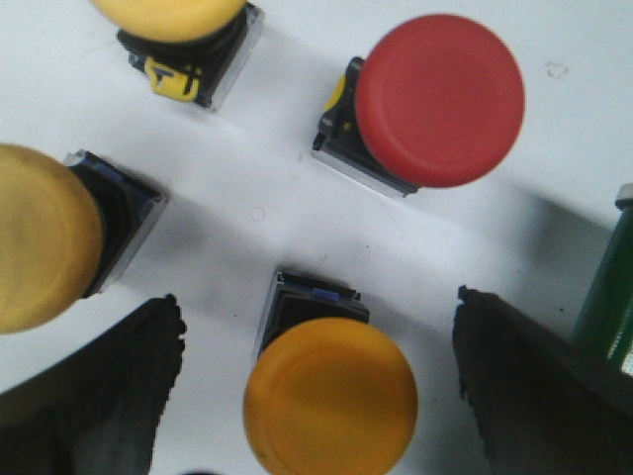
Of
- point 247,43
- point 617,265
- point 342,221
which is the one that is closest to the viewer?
point 617,265

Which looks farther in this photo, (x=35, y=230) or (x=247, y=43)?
(x=247, y=43)

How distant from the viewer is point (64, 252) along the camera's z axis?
9.7 centimetres

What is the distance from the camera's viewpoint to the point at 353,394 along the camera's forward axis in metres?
0.11

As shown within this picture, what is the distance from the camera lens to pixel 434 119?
0.11 meters

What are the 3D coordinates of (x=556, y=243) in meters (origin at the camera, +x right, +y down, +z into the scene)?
(0.094, 0.010, 0.194)

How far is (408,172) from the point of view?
0.11 meters

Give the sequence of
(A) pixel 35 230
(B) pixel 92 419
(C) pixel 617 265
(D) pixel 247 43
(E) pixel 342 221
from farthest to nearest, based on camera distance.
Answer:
(E) pixel 342 221, (D) pixel 247 43, (C) pixel 617 265, (A) pixel 35 230, (B) pixel 92 419

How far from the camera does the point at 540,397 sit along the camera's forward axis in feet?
0.26

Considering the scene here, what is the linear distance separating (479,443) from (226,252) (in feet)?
0.40

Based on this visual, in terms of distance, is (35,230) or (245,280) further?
(245,280)

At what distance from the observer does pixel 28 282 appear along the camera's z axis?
0.317 ft

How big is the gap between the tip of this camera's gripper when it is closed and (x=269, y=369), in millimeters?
15

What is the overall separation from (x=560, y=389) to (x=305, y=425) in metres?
0.05

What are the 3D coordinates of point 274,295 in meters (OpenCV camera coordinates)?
(-0.014, 0.025, 0.156)

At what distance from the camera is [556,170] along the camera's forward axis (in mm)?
194

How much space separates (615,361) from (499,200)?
0.08 m

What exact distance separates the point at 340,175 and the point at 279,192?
24 mm

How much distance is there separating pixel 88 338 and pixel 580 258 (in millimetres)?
188

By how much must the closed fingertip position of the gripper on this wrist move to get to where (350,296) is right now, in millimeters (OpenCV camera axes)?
(12, -7, 47)

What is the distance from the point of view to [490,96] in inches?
4.30

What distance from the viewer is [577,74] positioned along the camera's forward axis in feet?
0.64

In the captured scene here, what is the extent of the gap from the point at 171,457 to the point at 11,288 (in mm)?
108

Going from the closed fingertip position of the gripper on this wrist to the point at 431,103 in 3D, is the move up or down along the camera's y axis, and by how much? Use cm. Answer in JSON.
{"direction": "up", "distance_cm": 5.8}

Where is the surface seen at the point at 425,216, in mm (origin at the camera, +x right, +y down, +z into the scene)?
(42, -1, 187)

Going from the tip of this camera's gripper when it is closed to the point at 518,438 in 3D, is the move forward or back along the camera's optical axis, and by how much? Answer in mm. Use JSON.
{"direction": "back", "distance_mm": 28}

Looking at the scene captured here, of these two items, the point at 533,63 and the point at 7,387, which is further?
the point at 533,63
